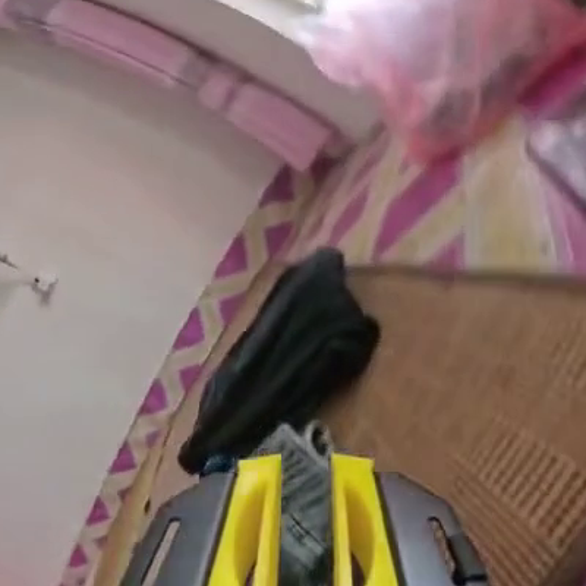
Between point (312,365) and point (199,119), which is further from where the shot was taken?
Options: point (199,119) | point (312,365)
=> point (199,119)
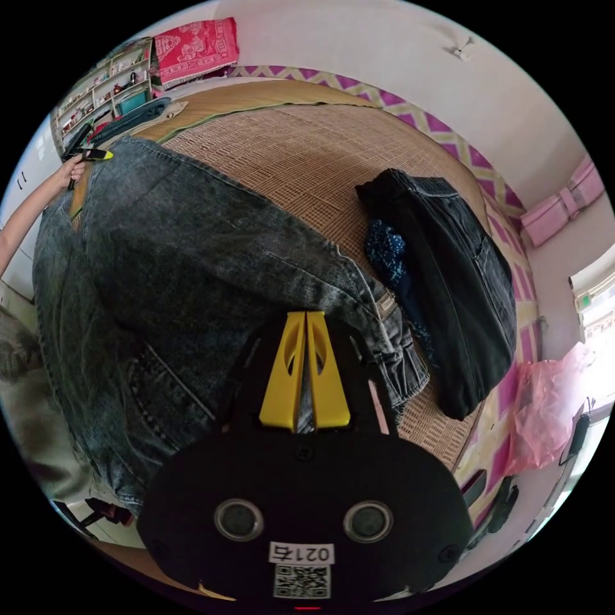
Between point (394,267) and point (268,190), which is further from where the shot was taken?
Options: point (394,267) | point (268,190)
=> point (268,190)
